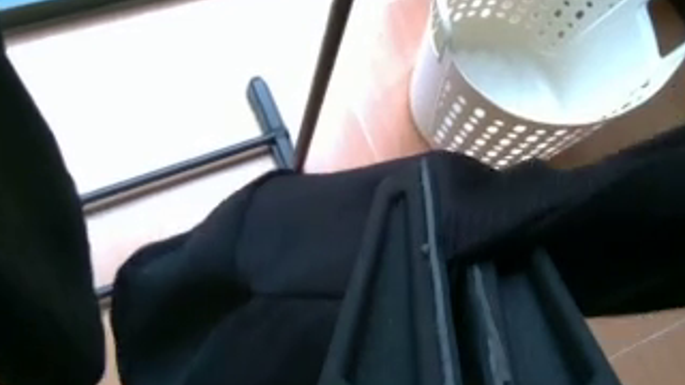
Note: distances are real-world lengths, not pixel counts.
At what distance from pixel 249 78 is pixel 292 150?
0.171 metres

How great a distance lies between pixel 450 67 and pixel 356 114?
0.349 metres

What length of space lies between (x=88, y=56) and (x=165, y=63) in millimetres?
135

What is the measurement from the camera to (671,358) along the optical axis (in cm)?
127.8

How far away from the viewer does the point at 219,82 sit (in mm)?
1332

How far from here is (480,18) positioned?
1.359m

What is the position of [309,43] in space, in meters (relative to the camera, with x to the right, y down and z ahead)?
(-0.062, -0.291, 1.387)

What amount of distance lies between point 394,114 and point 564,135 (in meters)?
0.380

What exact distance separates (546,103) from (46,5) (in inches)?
37.77

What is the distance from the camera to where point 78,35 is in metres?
1.318

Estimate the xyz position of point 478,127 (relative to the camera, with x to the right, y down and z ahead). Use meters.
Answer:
(0.223, -0.106, 1.130)

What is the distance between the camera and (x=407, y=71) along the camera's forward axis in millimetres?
1407

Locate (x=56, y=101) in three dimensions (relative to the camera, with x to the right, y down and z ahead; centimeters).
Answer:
(-50.3, -16.0, 127.6)

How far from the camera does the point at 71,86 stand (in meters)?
1.286

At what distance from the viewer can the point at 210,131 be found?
4.270ft

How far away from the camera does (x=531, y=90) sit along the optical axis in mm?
1399

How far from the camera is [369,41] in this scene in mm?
1410
